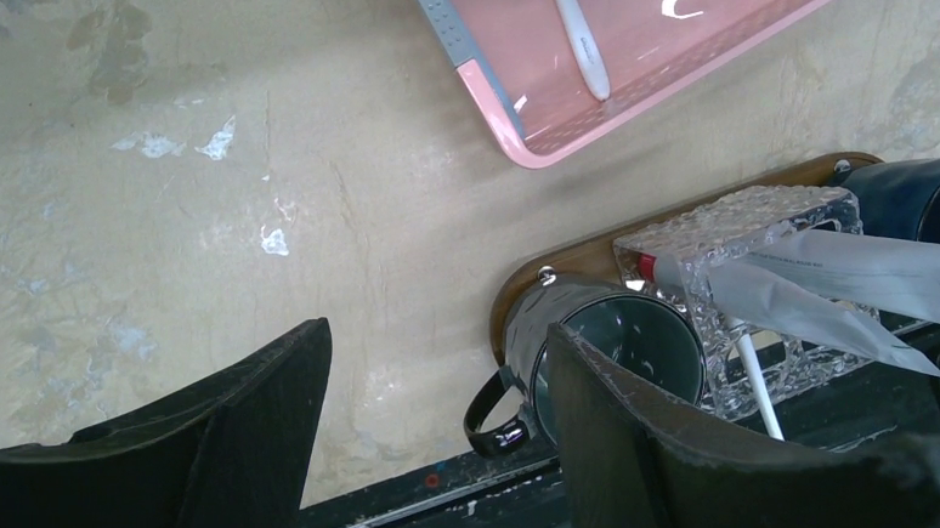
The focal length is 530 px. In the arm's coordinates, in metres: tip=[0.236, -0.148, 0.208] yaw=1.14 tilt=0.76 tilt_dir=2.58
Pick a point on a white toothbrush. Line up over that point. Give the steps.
White toothbrush: at (579, 35)
Spot straight below the gripper: (413, 256)
Gap right in the image ≈ 0.107 m
Gap up in the image ≈ 0.146 m
Image right, in the arm's axes = (cos(yaw), sin(yaw)) = (cos(1.14), sin(1.14)) = (0.418, 0.909)
Image up, in the arm's axes = (-sin(yaw), cos(yaw)) = (-0.909, 0.418)
Move = gap right * image right + gap up * image up = 0.107 * (0.418, 0.909) + 0.146 * (-0.909, 0.418) = (-0.088, 0.158) m
New position = tip + move = (0.236, -0.148) + (-0.088, 0.158) = (0.148, 0.010) m
Length of the move = sqrt((-0.088)^2 + 0.158^2) = 0.181 m
Lined up already (within 0.02 m)? 0.181 >= 0.02, so no
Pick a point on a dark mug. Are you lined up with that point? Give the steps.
Dark mug: at (626, 322)
Spot straight below the gripper: (413, 256)
Gap right in the image ≈ 0.111 m
Gap up in the image ≈ -0.027 m
Image right, in the arm's axes = (cos(yaw), sin(yaw)) = (cos(1.14), sin(1.14)) = (0.418, 0.909)
Image up, in the arm's axes = (-sin(yaw), cos(yaw)) = (-0.909, 0.418)
Move = gap right * image right + gap up * image up = 0.111 * (0.418, 0.909) + (-0.027) * (-0.909, 0.418) = (0.071, 0.090) m
New position = tip + move = (0.236, -0.148) + (0.071, 0.090) = (0.307, -0.058) m
Length of the move = sqrt(0.071^2 + 0.090^2) = 0.115 m
Lined up (within 0.02 m)? 0.115 >= 0.02, so no
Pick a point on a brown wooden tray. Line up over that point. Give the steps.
Brown wooden tray: at (583, 257)
Spot straight below the gripper: (413, 256)
Gap right in the image ≈ 0.107 m
Gap up in the image ≈ 0.002 m
Image right, in the arm's axes = (cos(yaw), sin(yaw)) = (cos(1.14), sin(1.14)) = (0.418, 0.909)
Image up, in the arm's axes = (-sin(yaw), cos(yaw)) = (-0.909, 0.418)
Move = gap right * image right + gap up * image up = 0.107 * (0.418, 0.909) + 0.002 * (-0.909, 0.418) = (0.043, 0.098) m
New position = tip + move = (0.236, -0.148) + (0.043, 0.098) = (0.279, -0.050) m
Length of the move = sqrt(0.043^2 + 0.098^2) = 0.107 m
Lined up already (within 0.02 m)? 0.107 >= 0.02, so no
